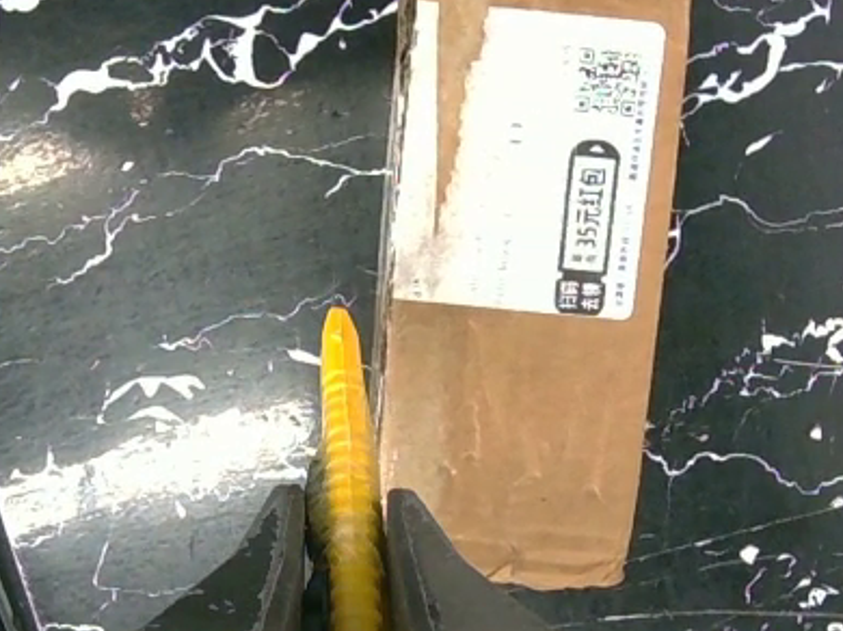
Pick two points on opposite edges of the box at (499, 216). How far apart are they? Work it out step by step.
Real size ≈ 7.2 cm
Opposite edges: (387, 208), (665, 229)
Apparent size = √((665 − 387)² + (229 − 208)²) = 279 px
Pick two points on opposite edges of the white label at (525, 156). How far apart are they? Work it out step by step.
Real size ≈ 7.6 cm
Opposite edges: (508, 310), (541, 12)
Apparent size = √((541 − 508)² + (310 − 12)²) = 300 px
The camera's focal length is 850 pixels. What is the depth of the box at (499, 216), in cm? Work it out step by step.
Depth = focal length × real size ÷ apparent size = 850 × 7.2 ÷ 279 = 21.9 cm
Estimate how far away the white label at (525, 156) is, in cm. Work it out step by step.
Depth = focal length × real size ÷ apparent size = 850 × 7.6 ÷ 300 = 21.5 cm
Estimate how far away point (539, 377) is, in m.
0.22
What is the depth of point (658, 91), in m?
0.21
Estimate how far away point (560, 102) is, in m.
0.21
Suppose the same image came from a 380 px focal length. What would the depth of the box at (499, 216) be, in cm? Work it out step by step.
Depth = focal length × real size ÷ apparent size = 380 × 7.2 ÷ 279 = 9.8 cm
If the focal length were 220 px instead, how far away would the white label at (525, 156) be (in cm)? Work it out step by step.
Depth = focal length × real size ÷ apparent size = 220 × 7.6 ÷ 300 = 5.6 cm
